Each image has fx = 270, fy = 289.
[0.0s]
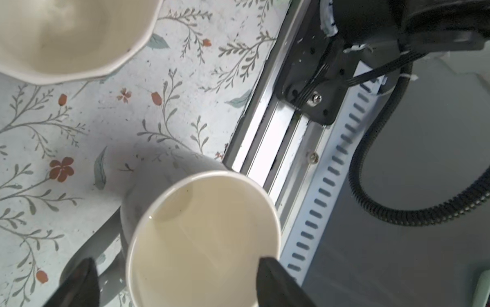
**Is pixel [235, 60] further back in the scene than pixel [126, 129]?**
yep

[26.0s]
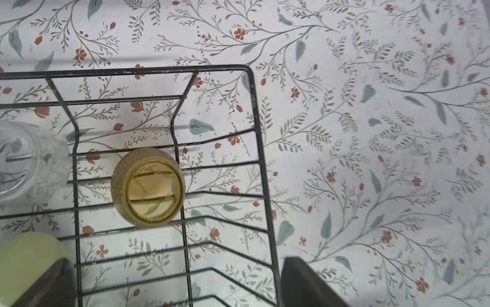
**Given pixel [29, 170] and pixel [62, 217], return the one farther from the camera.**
That's pixel [62, 217].

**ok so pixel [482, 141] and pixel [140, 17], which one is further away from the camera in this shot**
That's pixel [482, 141].

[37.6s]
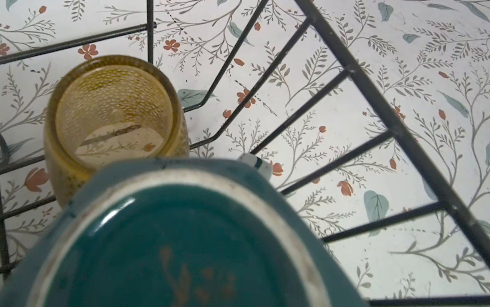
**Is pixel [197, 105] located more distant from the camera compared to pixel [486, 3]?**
nope

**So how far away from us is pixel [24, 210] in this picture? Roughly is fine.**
The camera is 16 centimeters from pixel [24, 210].

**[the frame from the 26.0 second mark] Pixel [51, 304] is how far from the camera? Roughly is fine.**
Roughly 7 centimeters from the viewpoint.

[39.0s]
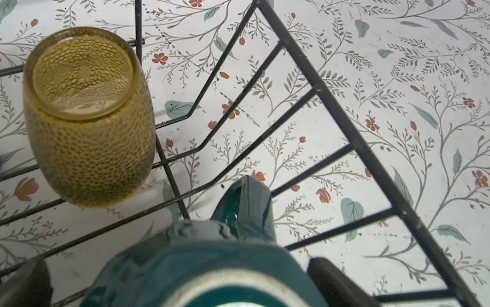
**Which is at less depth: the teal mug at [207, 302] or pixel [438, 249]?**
The teal mug at [207, 302] is nearer the lens.

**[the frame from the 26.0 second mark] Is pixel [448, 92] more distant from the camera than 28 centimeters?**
yep

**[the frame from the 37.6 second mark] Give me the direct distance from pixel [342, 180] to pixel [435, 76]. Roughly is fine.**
17 centimeters or so.

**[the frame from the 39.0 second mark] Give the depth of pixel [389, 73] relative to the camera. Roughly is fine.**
Looks like 34 centimeters.

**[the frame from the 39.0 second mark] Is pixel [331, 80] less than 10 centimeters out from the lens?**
nope

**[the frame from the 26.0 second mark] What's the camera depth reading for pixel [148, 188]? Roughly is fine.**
Roughly 21 centimeters.

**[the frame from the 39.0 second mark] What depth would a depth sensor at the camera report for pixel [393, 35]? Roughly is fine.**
I'd estimate 38 centimeters.

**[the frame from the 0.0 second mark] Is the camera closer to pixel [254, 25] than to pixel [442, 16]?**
nope

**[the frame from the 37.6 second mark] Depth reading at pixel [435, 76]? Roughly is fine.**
Estimated at 32 centimeters.

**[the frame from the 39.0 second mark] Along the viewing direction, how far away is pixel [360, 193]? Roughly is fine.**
Roughly 27 centimeters.

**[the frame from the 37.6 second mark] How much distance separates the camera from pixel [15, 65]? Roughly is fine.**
The camera is 18 centimeters from pixel [15, 65].

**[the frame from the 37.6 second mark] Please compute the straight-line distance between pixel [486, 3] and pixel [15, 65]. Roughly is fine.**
It's about 54 centimeters.

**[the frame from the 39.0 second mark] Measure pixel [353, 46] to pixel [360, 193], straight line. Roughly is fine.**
I'd say 17 centimeters.

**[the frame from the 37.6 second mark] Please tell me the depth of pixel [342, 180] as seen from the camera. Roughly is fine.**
About 24 centimeters.

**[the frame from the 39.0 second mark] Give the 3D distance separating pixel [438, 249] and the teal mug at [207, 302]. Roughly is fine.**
The distance is about 9 centimeters.

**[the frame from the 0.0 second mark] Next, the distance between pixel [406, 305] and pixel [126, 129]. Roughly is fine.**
Roughly 40 centimeters.

